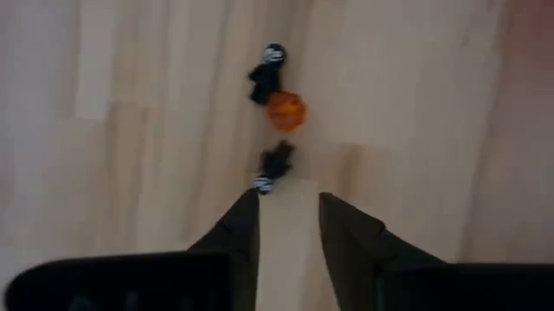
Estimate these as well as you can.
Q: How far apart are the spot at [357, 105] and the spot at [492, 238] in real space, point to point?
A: 12 centimetres
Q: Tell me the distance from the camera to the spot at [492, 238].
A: 17 centimetres
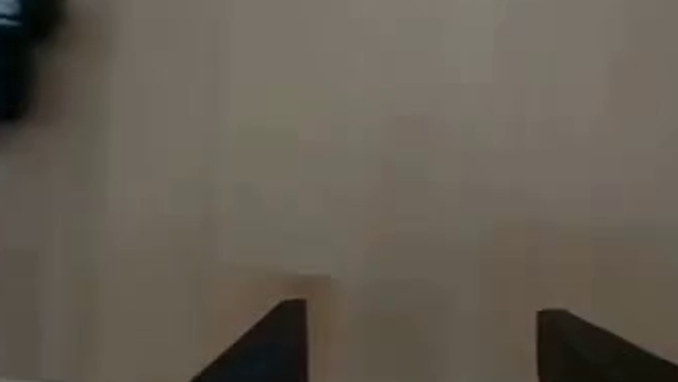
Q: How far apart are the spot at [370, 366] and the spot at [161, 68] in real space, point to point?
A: 7 centimetres
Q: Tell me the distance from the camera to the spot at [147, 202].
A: 13 centimetres
